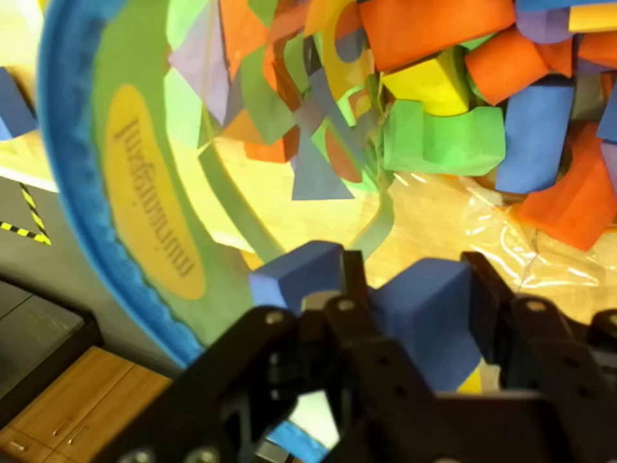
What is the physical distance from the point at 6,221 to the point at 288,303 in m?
2.86

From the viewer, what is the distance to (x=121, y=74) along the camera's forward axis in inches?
7.42

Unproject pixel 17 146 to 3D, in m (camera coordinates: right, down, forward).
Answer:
(-0.372, -0.109, 0.622)

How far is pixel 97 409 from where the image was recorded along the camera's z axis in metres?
2.40

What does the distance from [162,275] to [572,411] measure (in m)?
0.16

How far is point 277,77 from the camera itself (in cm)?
24.4

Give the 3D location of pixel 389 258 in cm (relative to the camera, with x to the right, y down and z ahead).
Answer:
(7.9, 2.7, 45.5)

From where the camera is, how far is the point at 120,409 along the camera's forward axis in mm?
2396

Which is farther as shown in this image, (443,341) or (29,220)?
(29,220)

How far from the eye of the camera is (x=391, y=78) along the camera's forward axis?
0.955 ft

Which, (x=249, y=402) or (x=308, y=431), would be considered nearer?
(x=249, y=402)

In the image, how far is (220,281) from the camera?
0.21 meters

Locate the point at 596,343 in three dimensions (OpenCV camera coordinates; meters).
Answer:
(0.073, 0.028, 0.116)

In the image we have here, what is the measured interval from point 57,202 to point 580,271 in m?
2.32

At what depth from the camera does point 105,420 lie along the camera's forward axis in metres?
2.34

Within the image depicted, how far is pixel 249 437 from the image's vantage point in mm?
103

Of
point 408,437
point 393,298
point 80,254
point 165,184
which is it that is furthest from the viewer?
point 80,254

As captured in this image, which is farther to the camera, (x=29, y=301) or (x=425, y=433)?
(x=29, y=301)

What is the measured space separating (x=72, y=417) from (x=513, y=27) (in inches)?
104.79

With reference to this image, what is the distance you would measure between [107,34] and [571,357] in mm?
182

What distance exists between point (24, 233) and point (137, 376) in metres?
0.96

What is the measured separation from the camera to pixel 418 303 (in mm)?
142

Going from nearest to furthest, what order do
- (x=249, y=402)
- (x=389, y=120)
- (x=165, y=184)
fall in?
(x=249, y=402) < (x=165, y=184) < (x=389, y=120)
